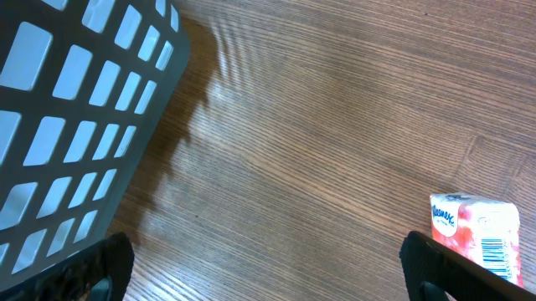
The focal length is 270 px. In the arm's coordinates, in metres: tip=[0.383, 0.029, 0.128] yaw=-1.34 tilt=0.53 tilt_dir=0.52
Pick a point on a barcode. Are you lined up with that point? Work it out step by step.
Barcode: at (496, 259)
Going straight down, the gripper lands at: (294, 199)
Error right in the image ≈ 0.123 m
Error up in the image ≈ -0.027 m
Image right, in the arm's axes = (cos(yaw), sin(yaw)) = (cos(-1.34), sin(-1.34)) = (0.229, -0.973)
Image up, in the arm's axes = (-sin(yaw), cos(yaw)) = (0.973, 0.229)
Move = error right × image right + error up × image up = 0.123 × (0.229, -0.973) + (-0.027) × (0.973, 0.229) = (0.002, -0.126) m
New position = tip + move = (0.383, 0.029) + (0.002, -0.126) = (0.385, -0.097) m
Length of the move = √(0.002² + (-0.126)²) = 0.126 m
Lined up (within 0.02 m)? 0.126 ≥ 0.02, so no
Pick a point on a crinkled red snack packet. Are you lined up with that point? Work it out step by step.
Crinkled red snack packet: at (475, 221)
Going straight down, the gripper lands at: (294, 199)
Error right in the image ≈ 0.113 m
Error up in the image ≈ -0.005 m
Image right, in the arm's axes = (cos(yaw), sin(yaw)) = (cos(-1.34), sin(-1.34)) = (0.229, -0.973)
Image up, in the arm's axes = (-sin(yaw), cos(yaw)) = (0.973, 0.229)
Move = error right × image right + error up × image up = 0.113 × (0.229, -0.973) + (-0.005) × (0.973, 0.229) = (0.021, -0.111) m
New position = tip + move = (0.383, 0.029) + (0.021, -0.111) = (0.404, -0.082) m
Length of the move = √(0.021² + (-0.111)²) = 0.113 m
Lined up (within 0.02 m)? 0.113 ≥ 0.02, so no
